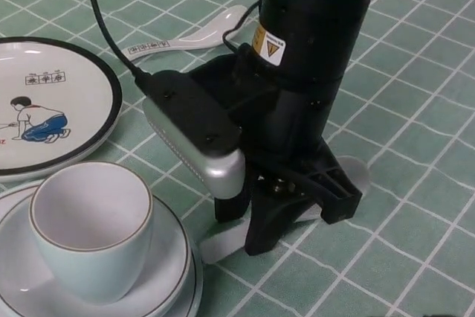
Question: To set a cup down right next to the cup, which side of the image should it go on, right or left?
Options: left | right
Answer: left

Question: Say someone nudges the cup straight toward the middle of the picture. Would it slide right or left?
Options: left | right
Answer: right

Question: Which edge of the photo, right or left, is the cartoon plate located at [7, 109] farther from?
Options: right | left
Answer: right

